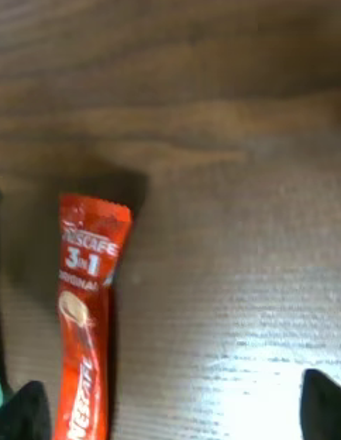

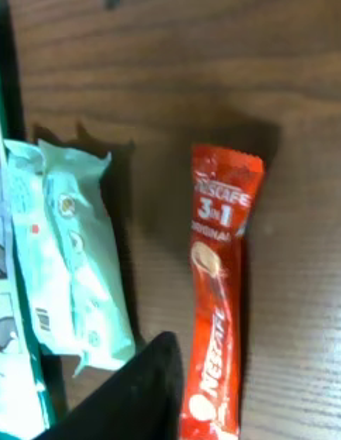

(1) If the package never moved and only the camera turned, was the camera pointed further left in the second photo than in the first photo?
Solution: yes
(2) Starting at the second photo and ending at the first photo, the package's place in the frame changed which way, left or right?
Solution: left
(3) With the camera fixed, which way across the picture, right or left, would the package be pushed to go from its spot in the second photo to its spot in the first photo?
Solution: left
